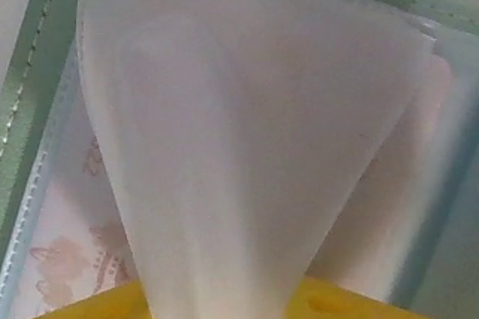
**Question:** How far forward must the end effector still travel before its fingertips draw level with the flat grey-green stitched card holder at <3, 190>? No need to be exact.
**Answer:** 2cm.

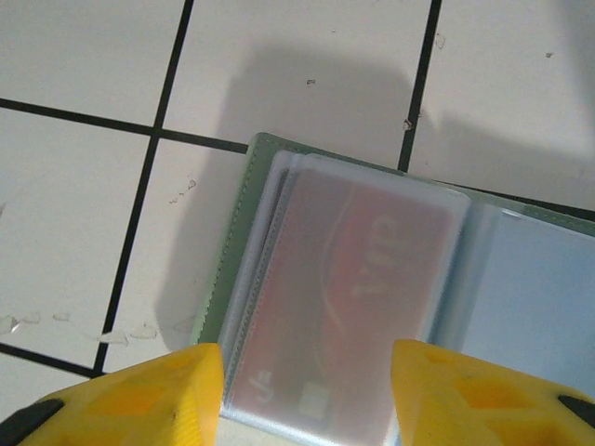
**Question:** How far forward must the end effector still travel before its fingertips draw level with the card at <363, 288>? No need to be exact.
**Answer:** 4cm.

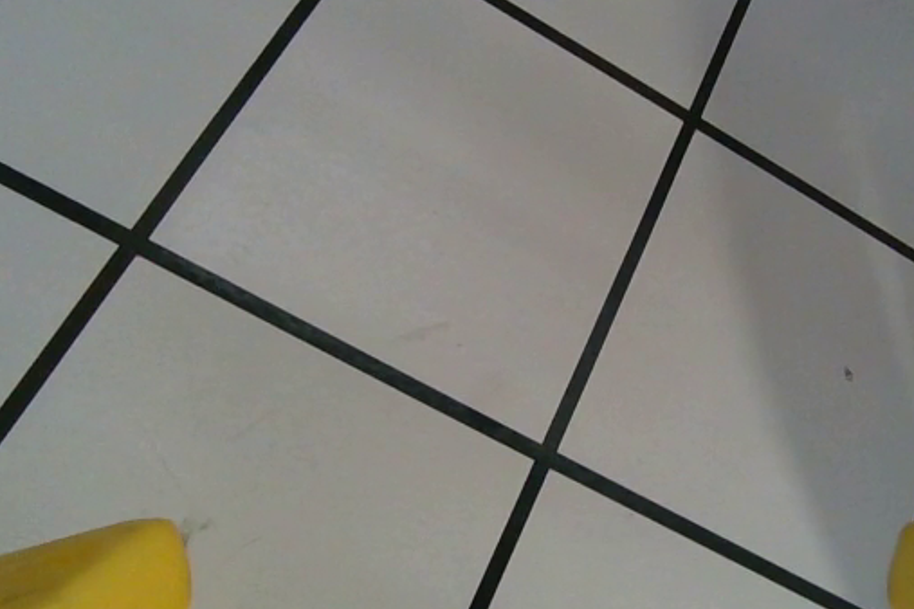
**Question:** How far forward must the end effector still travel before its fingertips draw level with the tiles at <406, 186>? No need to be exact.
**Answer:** 9cm.

